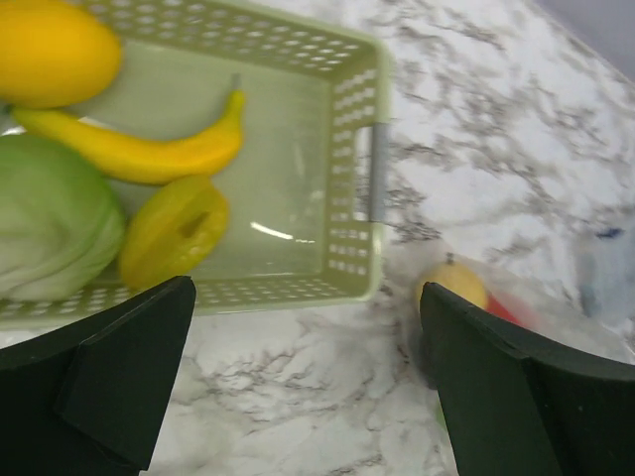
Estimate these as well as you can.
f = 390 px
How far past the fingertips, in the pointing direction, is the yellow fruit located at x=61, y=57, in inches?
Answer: 6.3in
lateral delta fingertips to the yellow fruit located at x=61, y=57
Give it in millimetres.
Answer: left 155mm
